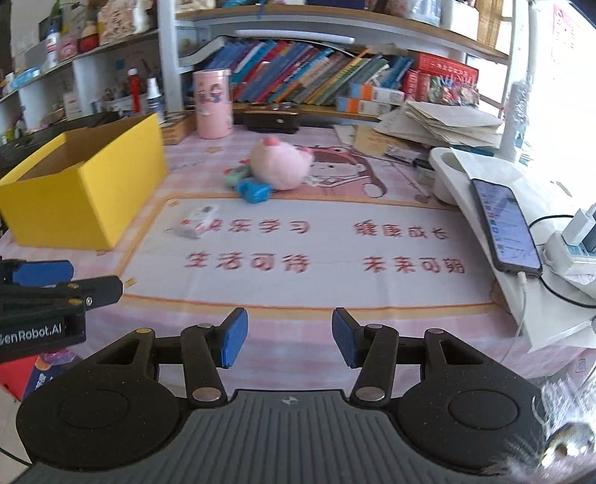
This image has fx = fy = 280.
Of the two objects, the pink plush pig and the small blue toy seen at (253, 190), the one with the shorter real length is the small blue toy.
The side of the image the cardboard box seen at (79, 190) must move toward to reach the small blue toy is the right.
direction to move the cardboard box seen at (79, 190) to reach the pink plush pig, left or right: right
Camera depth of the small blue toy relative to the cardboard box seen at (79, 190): farther.
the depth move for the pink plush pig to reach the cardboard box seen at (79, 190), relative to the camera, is closer
